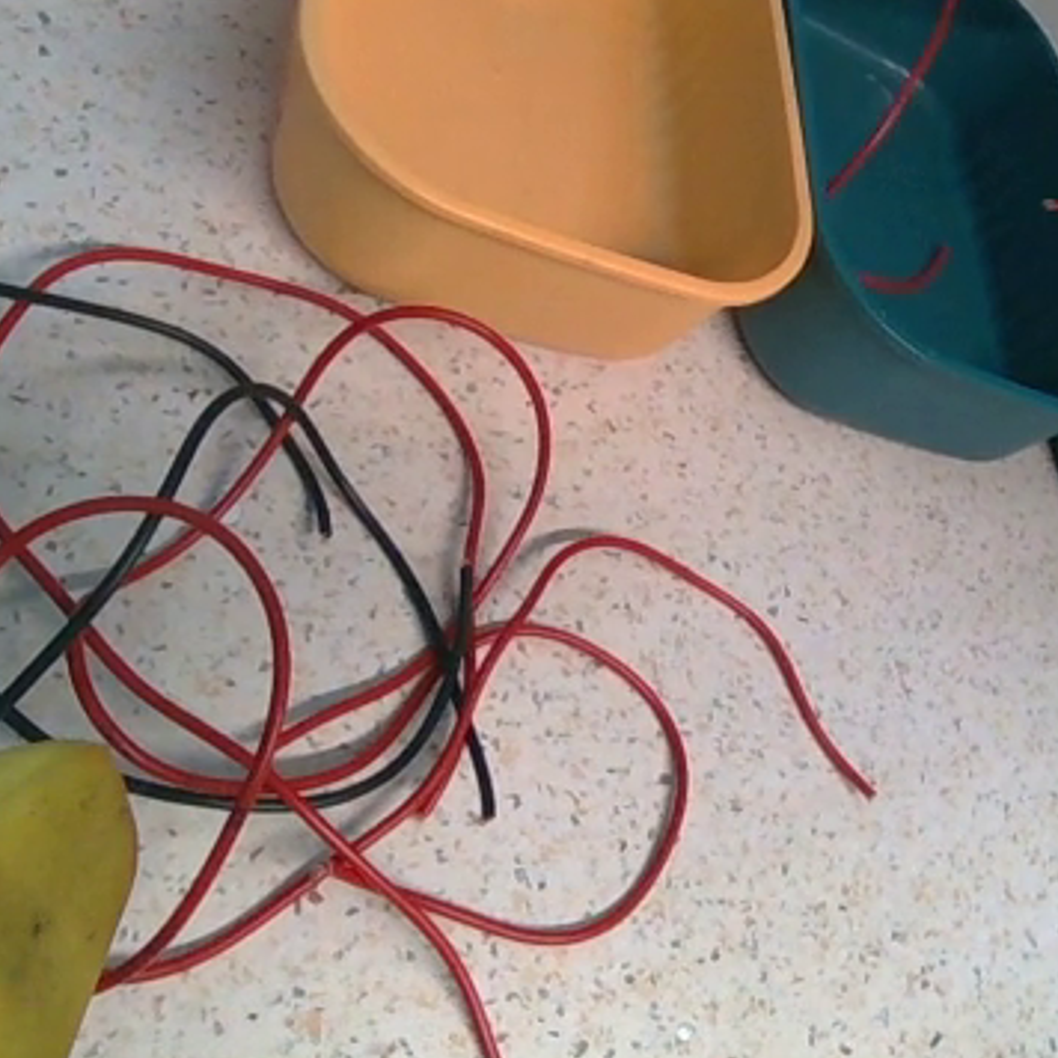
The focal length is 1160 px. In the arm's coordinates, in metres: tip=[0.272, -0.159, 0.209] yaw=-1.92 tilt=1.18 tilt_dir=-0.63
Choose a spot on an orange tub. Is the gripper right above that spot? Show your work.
Orange tub: pixel (479, 242)
Going straight down, the gripper lands at: (141, 1033)
Error right in the picture ≈ 0.021 m
Error up in the picture ≈ 0.178 m
Picture right, in the arm's axes = (cos(yaw), sin(yaw)) = (cos(-1.92), sin(-1.92)) = (-0.342, -0.940)
Picture up, in the arm's axes = (-sin(yaw), cos(yaw)) = (0.940, -0.342)
Move = error right · picture right + error up · picture up = 0.021 · (-0.342, -0.940) + 0.178 · (0.940, -0.342) = (0.160, -0.081) m
Target = tip + move = (0.272, -0.159) + (0.160, -0.081) = (0.432, -0.240) m
Distance to move = √(0.160² + (-0.081)²) = 0.179 m
Lined up (within 0.02 m)? 0.179 ≥ 0.02, so no
